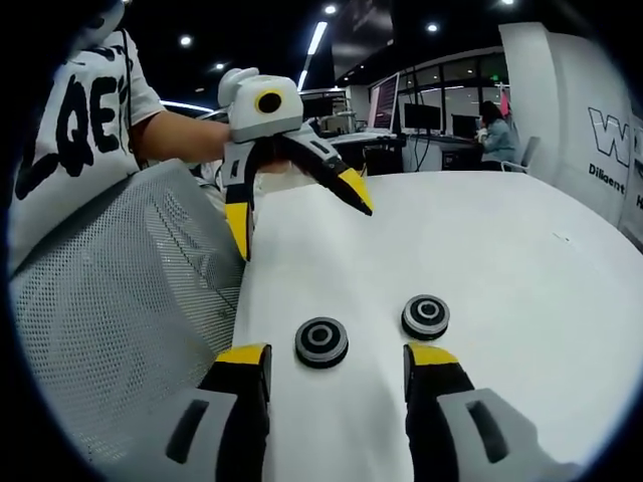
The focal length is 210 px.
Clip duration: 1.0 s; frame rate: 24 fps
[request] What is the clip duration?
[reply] The clip duration is 1.0 s.
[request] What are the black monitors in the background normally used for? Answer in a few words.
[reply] Displaying a computer's screen
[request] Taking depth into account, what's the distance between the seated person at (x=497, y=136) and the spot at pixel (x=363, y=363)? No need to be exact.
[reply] 227 centimetres
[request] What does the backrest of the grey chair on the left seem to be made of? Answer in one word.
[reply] Mesh
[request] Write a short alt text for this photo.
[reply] Two round black-and-silver objects sit on a white surface in an office while someone holds a gripper with yellow tips nearby.
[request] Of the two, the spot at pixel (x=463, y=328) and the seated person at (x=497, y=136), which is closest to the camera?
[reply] the spot at pixel (x=463, y=328)
